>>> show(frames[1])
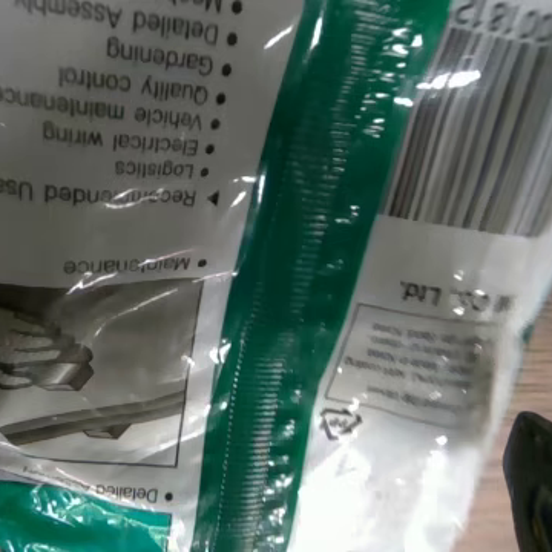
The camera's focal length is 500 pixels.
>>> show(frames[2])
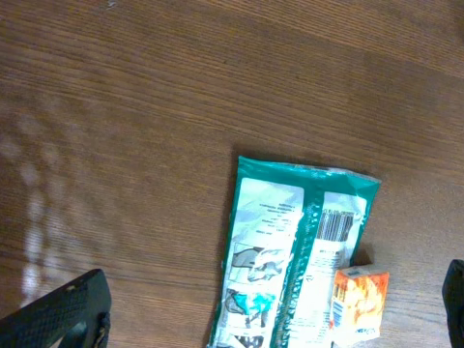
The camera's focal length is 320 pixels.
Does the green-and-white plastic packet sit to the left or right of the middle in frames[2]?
Right.
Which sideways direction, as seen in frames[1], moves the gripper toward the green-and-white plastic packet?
Left.
